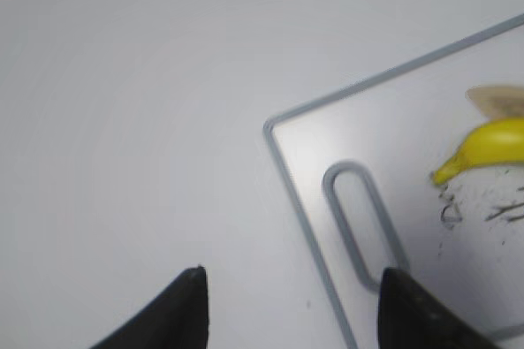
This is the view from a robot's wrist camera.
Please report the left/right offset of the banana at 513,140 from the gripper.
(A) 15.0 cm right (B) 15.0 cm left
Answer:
A
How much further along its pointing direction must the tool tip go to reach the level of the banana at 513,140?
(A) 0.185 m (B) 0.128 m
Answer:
A
